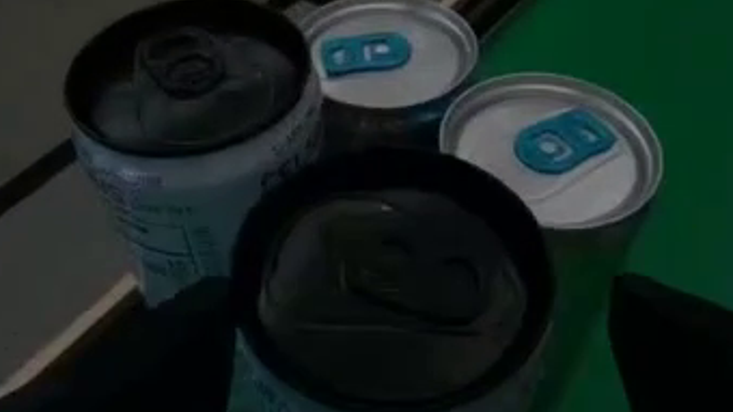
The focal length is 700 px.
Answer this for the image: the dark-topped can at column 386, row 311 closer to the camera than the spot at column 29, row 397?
No.
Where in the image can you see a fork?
No fork in view.
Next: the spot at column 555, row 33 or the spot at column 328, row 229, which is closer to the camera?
spot at column 328, row 229
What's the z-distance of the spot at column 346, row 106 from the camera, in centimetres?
18.1
